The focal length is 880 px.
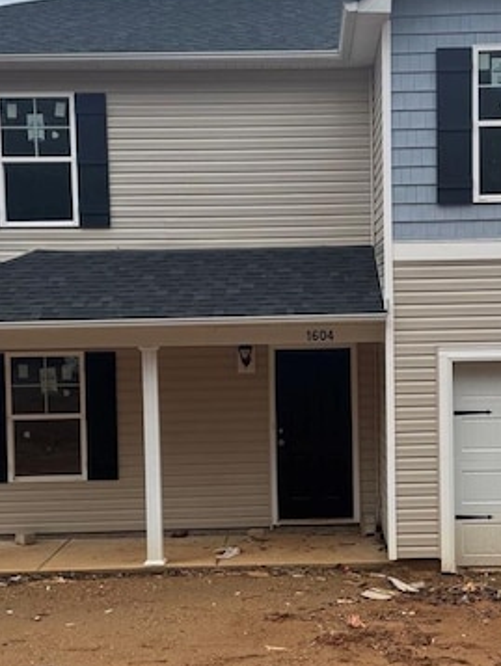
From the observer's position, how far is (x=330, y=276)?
9.58 metres

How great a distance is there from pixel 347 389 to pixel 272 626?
12.8 feet

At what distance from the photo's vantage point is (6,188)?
35.1ft

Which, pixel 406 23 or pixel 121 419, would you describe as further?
pixel 121 419

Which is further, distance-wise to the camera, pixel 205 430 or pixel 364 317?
pixel 205 430

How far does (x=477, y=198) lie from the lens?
8.54m

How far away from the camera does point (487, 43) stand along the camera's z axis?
28.1ft

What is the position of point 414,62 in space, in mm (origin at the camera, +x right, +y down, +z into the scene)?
(1611, -2640, 8647)

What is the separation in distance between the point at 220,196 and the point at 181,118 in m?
1.00

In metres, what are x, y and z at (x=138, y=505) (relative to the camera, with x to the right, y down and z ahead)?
(-1.30, 2.04, 10.46)

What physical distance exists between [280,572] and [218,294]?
9.45ft

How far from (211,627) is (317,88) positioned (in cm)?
636

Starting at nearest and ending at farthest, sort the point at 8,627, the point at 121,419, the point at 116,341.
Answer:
the point at 8,627 → the point at 116,341 → the point at 121,419

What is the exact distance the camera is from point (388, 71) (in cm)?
864

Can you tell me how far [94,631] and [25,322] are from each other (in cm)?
306

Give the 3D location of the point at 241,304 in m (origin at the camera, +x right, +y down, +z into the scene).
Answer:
(-0.08, -0.29, 8.93)

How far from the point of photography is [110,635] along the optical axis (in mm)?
7030

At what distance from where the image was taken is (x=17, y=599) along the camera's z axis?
8192mm

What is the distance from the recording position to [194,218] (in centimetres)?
1067

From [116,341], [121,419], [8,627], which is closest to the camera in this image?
[8,627]

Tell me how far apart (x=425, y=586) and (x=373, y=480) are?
235cm

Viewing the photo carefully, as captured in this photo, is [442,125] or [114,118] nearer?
[442,125]

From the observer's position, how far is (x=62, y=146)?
1064 centimetres
